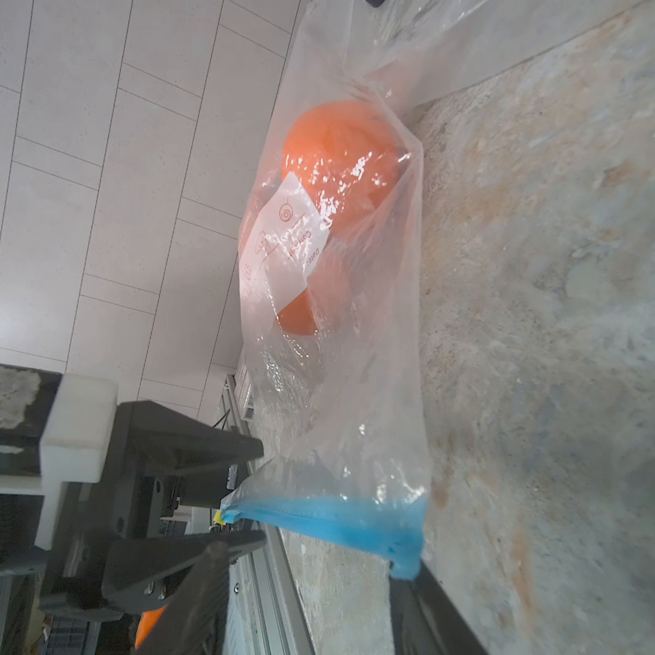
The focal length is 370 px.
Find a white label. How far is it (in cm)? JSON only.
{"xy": [285, 244], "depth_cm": 26.0}
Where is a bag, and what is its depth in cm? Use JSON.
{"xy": [332, 219], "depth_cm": 24.2}
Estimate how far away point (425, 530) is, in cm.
16.4
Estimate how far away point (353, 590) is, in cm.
20.5
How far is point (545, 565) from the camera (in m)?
0.115
